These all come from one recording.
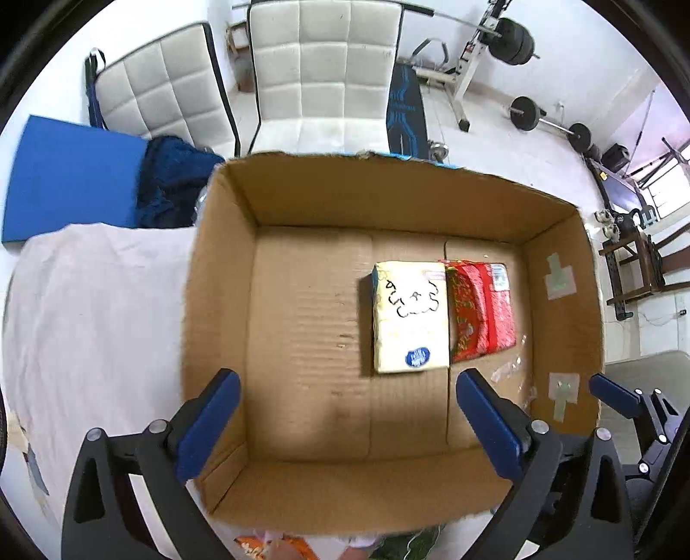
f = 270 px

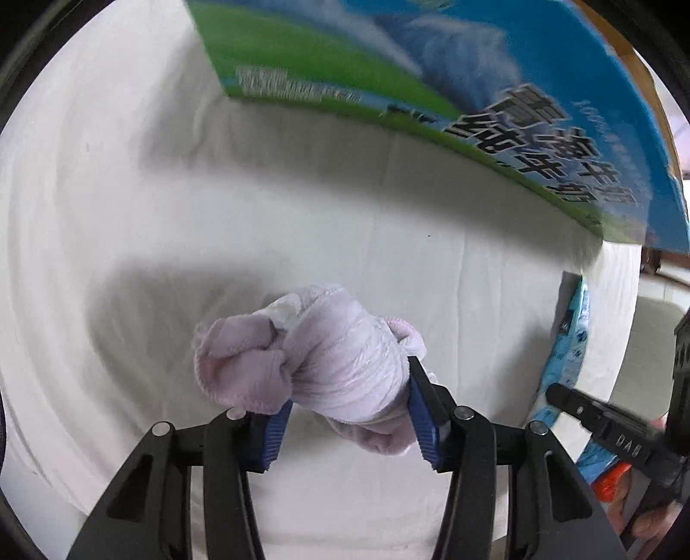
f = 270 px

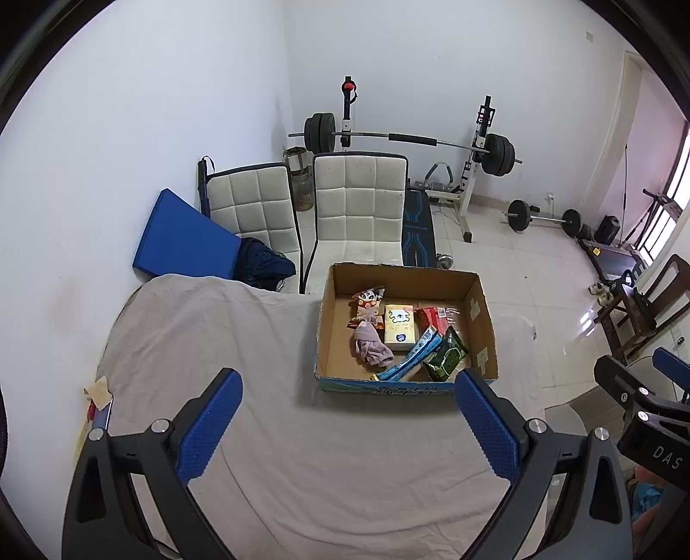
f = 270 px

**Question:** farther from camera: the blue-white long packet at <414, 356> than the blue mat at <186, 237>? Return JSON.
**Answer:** {"estimate": false}

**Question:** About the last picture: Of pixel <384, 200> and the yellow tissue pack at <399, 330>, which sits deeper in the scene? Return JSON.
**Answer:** {"estimate": "pixel <384, 200>"}

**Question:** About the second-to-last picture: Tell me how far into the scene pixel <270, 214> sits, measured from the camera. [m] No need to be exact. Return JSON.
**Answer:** {"estimate_m": 0.13}

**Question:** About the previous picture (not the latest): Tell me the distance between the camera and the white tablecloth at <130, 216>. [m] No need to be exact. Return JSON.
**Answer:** {"estimate_m": 0.11}

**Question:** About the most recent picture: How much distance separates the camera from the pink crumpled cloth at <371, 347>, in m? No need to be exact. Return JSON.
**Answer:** {"estimate_m": 0.49}

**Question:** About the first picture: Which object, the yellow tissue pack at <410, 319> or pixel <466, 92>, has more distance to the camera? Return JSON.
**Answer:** {"estimate": "pixel <466, 92>"}

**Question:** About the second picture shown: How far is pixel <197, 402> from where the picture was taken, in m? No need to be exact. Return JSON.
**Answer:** {"estimate_m": 0.13}

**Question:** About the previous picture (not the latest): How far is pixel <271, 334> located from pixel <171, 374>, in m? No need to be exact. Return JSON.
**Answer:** {"estimate_m": 0.10}

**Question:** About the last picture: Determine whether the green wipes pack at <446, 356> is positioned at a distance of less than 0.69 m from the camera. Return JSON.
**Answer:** {"estimate": true}

